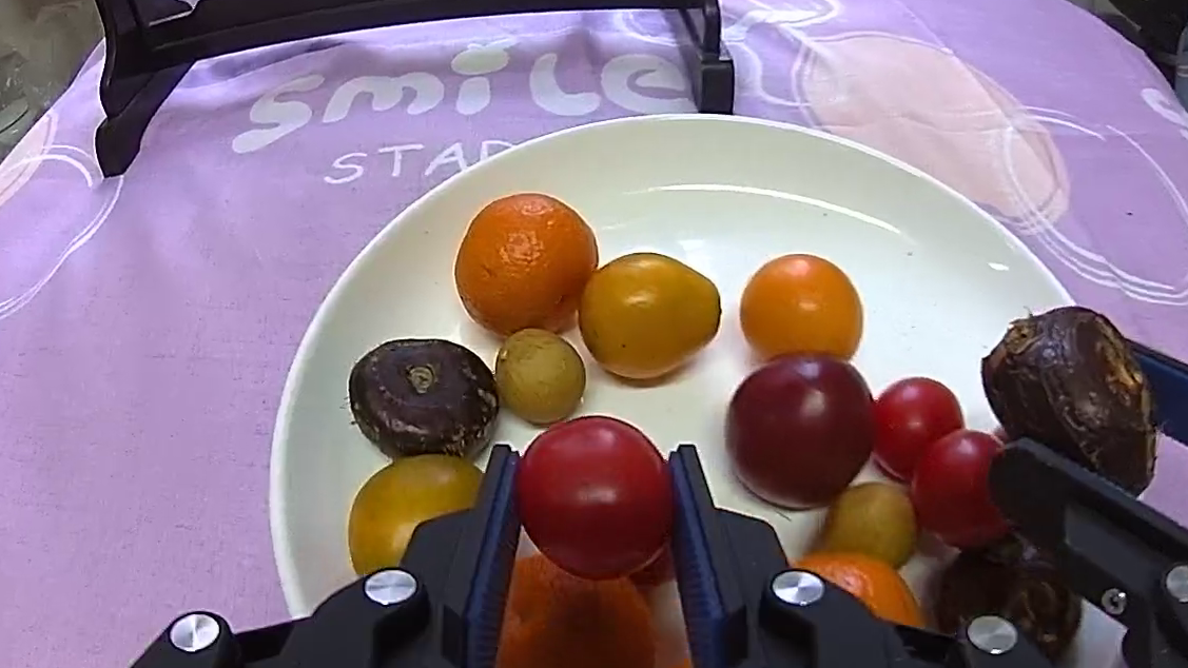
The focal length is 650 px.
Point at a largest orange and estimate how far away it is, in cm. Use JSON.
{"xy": [526, 257], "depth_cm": 18.4}
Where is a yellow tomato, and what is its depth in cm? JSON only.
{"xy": [649, 314], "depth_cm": 17.9}
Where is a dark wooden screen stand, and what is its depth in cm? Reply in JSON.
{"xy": [157, 34], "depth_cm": 31.0}
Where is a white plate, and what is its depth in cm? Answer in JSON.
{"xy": [725, 195], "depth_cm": 24.2}
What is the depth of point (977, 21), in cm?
37.6
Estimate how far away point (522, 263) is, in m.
0.183
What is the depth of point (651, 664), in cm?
12.4
